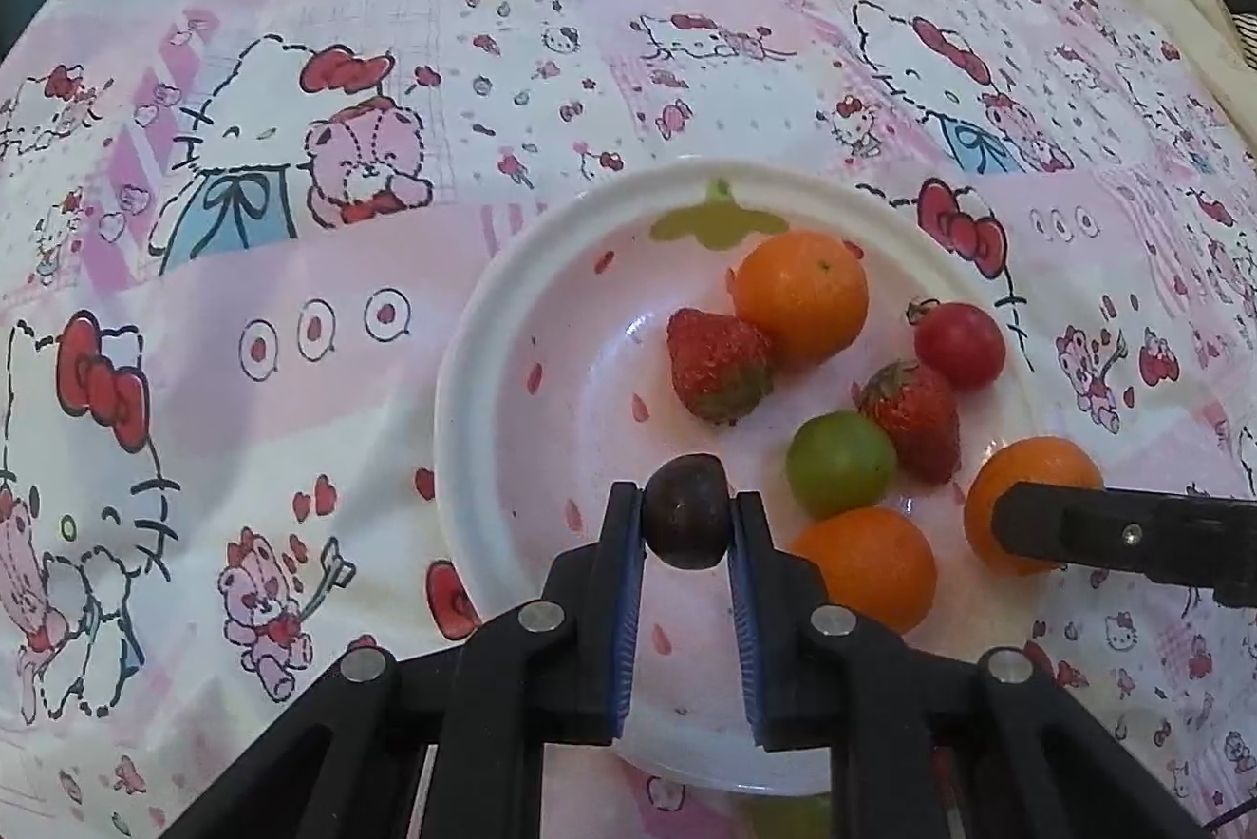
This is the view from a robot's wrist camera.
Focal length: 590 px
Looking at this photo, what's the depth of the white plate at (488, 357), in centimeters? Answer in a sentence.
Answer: From the viewpoint of this photo, the white plate at (488, 357) is 15.2 cm away.
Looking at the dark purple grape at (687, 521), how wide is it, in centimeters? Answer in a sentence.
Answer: The dark purple grape at (687, 521) has a width of 1.7 cm.
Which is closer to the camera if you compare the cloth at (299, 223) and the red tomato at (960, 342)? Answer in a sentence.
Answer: The cloth at (299, 223) and the red tomato at (960, 342) differ in depth, and the closer of them is the cloth.
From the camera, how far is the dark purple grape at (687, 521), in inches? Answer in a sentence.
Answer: The dark purple grape at (687, 521) is at a depth of 4.3 in.
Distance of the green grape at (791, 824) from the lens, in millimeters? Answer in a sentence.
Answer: The z-distance from the camera to the green grape at (791, 824) is 115 mm.
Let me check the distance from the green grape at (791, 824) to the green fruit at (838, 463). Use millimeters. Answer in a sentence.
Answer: The segment joining the green grape at (791, 824) and the green fruit at (838, 463) has a length of 103 mm.
